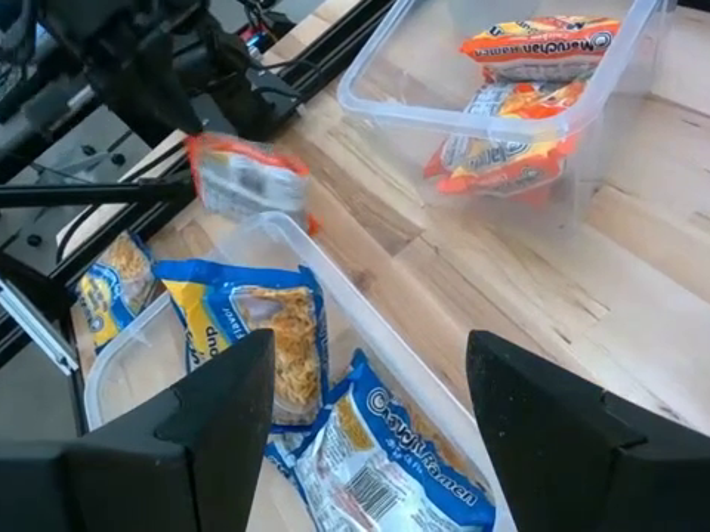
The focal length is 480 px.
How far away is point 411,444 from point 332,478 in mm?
50

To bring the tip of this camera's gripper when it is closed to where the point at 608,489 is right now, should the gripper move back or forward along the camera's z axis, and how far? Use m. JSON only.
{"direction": "back", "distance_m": 0.048}

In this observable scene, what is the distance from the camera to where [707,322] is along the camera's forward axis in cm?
32.3

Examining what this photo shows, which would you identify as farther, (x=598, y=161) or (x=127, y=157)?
(x=127, y=157)

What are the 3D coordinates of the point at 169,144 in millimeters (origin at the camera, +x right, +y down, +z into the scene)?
(-286, -187, 721)

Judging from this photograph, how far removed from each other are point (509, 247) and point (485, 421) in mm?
333

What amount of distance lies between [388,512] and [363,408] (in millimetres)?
55

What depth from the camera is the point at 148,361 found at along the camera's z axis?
339 millimetres

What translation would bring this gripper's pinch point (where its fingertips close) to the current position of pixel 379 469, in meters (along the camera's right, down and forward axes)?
(0.009, 0.095, 0.161)

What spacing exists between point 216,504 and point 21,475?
0.134 feet

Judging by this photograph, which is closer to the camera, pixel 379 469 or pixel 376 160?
pixel 379 469

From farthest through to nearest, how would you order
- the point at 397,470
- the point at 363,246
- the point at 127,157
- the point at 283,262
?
the point at 127,157 > the point at 363,246 > the point at 283,262 > the point at 397,470

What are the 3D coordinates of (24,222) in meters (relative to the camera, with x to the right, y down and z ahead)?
(-1.854, -0.245, 2.565)

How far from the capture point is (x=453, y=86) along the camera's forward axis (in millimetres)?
493

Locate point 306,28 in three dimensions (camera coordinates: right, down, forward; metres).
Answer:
(-0.074, -0.362, 0.729)

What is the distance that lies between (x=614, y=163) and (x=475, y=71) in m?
0.185

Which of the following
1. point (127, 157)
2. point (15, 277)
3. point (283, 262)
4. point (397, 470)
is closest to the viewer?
point (397, 470)

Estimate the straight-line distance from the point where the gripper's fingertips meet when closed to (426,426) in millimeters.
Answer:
179

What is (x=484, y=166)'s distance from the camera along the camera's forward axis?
365mm

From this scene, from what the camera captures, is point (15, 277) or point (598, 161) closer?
point (598, 161)

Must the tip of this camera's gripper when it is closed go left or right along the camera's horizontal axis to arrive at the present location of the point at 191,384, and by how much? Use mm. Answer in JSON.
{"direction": "left", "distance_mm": 30}

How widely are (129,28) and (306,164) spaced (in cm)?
25.0

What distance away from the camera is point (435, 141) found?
1.239 feet

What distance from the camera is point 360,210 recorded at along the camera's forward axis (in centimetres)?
49.9

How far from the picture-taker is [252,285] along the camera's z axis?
30.7 cm

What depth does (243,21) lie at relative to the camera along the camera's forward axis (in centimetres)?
147.5

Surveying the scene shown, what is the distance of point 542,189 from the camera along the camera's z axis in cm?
34.1
